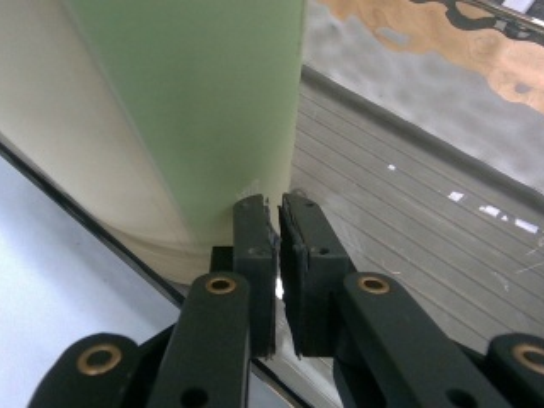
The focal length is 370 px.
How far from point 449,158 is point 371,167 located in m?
0.041

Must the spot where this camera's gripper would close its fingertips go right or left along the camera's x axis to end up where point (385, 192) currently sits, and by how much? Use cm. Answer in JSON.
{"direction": "right", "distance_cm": 5.8}

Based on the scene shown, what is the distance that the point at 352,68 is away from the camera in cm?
20.6

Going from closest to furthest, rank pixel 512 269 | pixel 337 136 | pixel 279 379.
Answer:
pixel 279 379
pixel 512 269
pixel 337 136

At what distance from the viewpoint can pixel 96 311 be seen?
0.549 ft

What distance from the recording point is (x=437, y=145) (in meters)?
0.205

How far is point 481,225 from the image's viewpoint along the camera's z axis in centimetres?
18.8

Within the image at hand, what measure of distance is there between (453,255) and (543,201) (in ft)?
0.180

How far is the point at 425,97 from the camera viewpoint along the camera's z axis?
192 millimetres

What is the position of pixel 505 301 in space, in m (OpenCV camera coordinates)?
(0.104, 0.044, 0.174)

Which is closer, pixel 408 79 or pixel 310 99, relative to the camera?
pixel 408 79

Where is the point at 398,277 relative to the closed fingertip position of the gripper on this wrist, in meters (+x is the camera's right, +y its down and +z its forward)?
(0.059, 0.028, 0.064)

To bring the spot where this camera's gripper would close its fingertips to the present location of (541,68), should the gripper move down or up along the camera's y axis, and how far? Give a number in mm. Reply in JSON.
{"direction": "up", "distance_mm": 58}

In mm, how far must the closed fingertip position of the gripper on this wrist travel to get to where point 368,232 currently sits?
87

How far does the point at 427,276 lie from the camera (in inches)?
6.98

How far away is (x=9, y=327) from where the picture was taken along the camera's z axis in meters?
0.164

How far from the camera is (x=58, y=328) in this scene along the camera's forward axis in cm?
16.4

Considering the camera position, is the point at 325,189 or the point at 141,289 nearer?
the point at 141,289

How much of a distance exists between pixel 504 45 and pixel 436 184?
0.227ft

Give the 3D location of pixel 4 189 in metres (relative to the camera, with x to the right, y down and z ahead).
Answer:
(-0.149, -0.008, 0.192)

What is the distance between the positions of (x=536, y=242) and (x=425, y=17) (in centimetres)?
11.6

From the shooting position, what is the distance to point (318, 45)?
208 mm

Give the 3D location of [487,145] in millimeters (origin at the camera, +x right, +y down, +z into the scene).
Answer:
(106, -29, 191)

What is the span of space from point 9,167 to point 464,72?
239mm

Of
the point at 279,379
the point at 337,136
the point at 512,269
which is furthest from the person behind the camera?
the point at 337,136

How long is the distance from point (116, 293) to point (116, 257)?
18mm

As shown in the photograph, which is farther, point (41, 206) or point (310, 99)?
point (310, 99)
